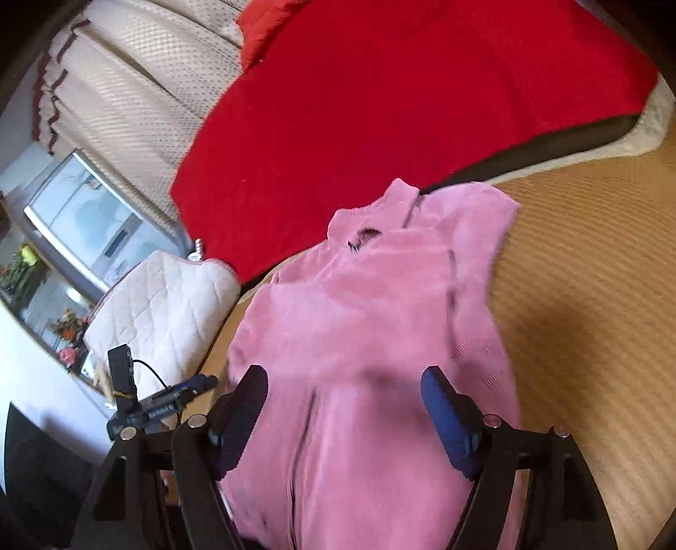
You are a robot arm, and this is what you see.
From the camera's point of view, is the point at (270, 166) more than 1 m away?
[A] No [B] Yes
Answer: A
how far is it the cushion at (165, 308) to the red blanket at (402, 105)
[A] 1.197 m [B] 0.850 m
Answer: B
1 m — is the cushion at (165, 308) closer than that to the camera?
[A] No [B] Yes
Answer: B
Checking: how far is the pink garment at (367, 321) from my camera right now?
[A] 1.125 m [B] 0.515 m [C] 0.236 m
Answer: C
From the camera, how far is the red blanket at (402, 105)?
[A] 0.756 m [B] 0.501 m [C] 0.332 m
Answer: C
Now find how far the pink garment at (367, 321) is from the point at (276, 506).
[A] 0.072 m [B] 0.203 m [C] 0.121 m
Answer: B
